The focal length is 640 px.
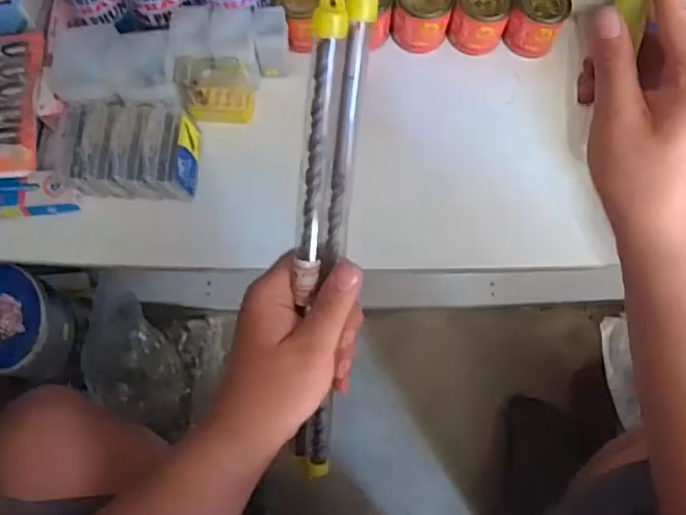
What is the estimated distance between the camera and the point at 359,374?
905 millimetres

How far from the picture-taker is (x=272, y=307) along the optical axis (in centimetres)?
39.7

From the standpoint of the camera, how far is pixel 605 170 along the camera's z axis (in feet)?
1.017

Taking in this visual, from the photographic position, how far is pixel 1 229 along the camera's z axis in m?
0.577

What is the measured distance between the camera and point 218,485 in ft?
1.246

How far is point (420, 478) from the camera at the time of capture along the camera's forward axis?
2.806ft

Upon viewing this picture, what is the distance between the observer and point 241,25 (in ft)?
1.662

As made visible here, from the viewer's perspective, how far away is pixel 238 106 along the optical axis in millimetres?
592
